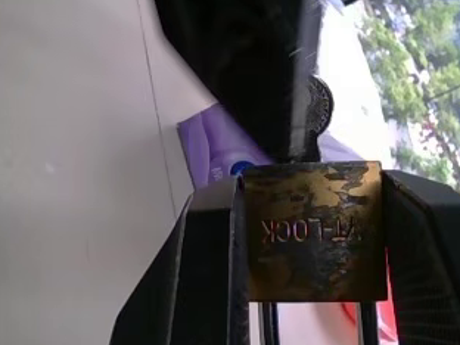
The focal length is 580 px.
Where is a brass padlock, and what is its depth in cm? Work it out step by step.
Pixel: (313, 236)
Edge pixels: (312, 162), (315, 301)
Apparent span = sqrt((315 - 312)^2 + (301 - 162)^2) = 139 px
Physical span: about 2.3 cm
Depth = focal length * physical span / apparent span = 580 * 2.3 / 139 = 9.6 cm
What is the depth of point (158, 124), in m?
0.39
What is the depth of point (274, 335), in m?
0.12
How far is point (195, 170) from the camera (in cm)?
37.9
